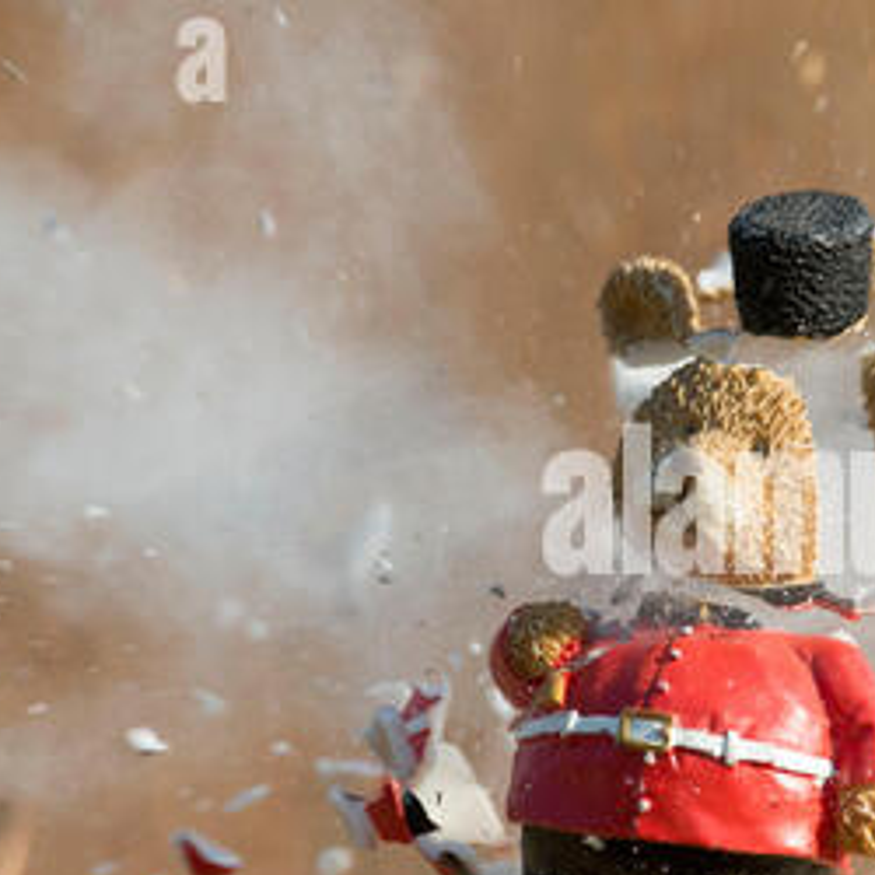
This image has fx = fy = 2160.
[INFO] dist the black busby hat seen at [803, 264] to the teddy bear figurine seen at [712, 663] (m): 0.09
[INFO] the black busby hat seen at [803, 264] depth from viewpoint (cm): 47
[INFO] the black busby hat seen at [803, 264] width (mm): 33
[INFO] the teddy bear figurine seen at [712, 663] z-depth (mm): 485
